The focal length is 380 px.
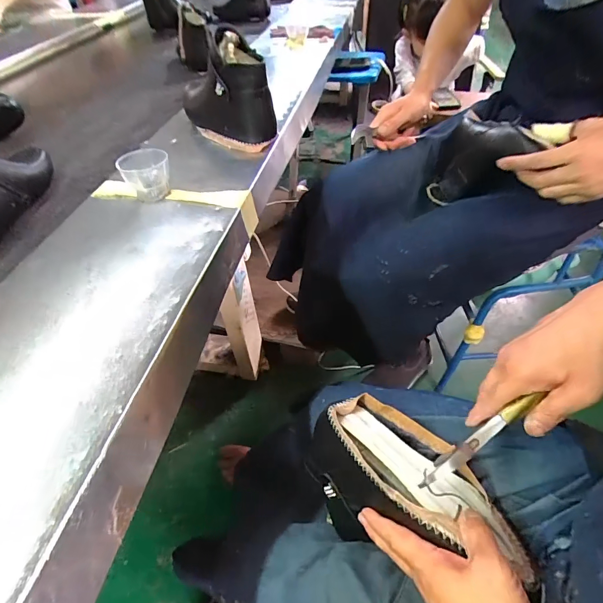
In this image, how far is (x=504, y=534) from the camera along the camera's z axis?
1.126ft

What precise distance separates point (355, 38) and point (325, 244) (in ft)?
5.438

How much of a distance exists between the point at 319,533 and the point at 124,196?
0.493 metres

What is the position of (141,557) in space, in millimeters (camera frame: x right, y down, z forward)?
(-335, 537, 796)

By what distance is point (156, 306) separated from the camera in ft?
1.253

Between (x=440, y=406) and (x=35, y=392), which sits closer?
(x=35, y=392)

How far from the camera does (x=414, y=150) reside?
711mm

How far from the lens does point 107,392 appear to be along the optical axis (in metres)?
0.320

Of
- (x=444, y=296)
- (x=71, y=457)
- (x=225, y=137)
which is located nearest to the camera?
(x=71, y=457)

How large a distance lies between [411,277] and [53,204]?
59.0cm

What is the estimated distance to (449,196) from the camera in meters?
0.685

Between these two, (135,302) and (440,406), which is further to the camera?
(440,406)

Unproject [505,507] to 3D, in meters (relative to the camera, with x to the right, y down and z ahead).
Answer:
(0.199, 0.201, 0.372)

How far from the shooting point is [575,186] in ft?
1.597

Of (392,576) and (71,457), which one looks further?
(392,576)

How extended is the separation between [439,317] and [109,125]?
79.6 cm

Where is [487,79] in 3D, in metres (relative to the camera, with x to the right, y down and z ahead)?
(0.673, -0.803, 1.376)

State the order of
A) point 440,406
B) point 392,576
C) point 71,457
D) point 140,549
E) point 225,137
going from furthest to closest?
point 140,549
point 225,137
point 440,406
point 392,576
point 71,457

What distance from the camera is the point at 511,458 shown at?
0.392 m

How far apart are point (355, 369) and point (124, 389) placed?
0.806 meters

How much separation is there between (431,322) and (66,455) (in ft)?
1.986

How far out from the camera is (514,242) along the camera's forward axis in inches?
24.56

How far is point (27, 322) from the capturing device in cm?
37.5
